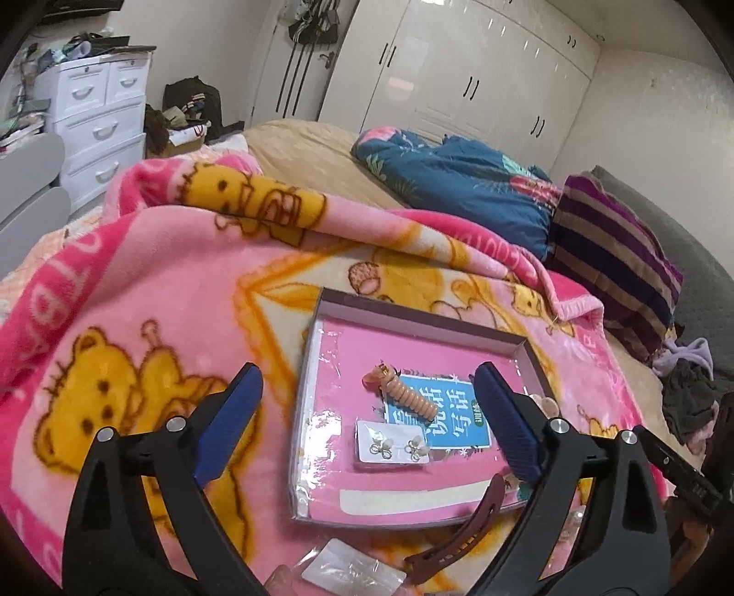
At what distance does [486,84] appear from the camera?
187.8 cm

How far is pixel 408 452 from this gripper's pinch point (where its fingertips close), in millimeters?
135

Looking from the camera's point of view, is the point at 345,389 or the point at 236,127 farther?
the point at 236,127

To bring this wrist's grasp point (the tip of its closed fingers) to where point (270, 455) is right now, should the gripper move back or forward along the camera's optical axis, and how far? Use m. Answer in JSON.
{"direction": "forward", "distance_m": 0.058}

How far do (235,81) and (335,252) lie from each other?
292.0 cm

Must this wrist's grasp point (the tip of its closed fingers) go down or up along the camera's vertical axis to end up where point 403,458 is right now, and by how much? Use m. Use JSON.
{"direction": "down", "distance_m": 0.104}

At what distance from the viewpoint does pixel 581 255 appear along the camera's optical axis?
55.8 centimetres

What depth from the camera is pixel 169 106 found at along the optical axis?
1.221 meters

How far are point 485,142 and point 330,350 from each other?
9.011 ft

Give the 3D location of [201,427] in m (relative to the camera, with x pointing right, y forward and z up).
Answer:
(-0.049, 0.066, -0.040)

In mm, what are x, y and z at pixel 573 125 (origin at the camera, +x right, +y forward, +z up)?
(2153, 1969, 1742)

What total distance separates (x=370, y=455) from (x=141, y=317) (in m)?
0.254

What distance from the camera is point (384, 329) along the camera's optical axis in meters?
0.337

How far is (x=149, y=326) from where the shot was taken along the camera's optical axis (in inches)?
8.58

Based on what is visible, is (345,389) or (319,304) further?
(319,304)

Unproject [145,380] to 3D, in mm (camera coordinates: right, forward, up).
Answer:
(-195, 183, -77)

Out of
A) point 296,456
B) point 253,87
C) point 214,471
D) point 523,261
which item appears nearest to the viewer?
point 214,471

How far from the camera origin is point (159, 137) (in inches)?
36.93

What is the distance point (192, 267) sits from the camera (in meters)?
0.291

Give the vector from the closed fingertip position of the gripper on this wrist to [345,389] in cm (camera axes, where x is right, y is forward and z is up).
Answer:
(-2.1, 12.7, -5.7)

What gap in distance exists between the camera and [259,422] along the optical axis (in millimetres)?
206

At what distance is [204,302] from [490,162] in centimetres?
72.0

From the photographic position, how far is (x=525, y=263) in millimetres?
545

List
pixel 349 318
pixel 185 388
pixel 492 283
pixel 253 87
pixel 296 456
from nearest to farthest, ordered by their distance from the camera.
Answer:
pixel 296 456 < pixel 185 388 < pixel 349 318 < pixel 492 283 < pixel 253 87

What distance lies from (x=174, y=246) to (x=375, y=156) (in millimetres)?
687

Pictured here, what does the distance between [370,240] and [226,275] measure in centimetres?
22.0

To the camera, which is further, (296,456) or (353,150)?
(353,150)
